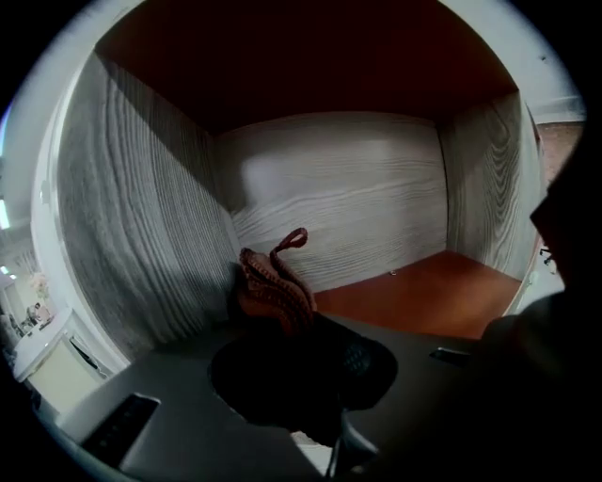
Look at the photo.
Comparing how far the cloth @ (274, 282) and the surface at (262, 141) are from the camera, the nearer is the cloth @ (274, 282).
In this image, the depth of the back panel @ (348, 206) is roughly 156 mm.
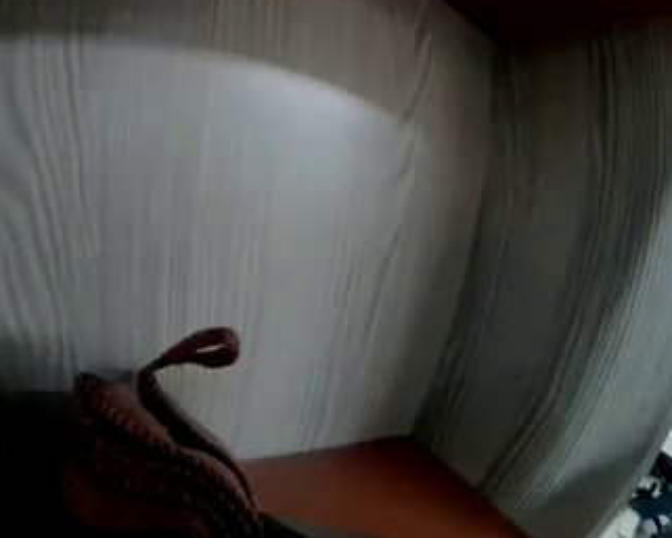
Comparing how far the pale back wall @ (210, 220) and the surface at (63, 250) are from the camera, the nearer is the surface at (63, 250).
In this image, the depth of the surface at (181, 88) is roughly 107 mm.
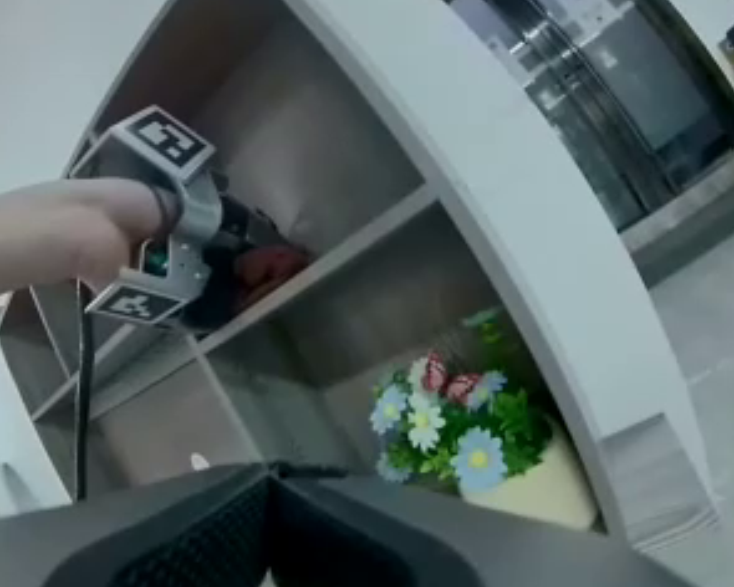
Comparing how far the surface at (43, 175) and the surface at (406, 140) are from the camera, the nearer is the surface at (406, 140).
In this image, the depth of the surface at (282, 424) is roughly 382 mm.
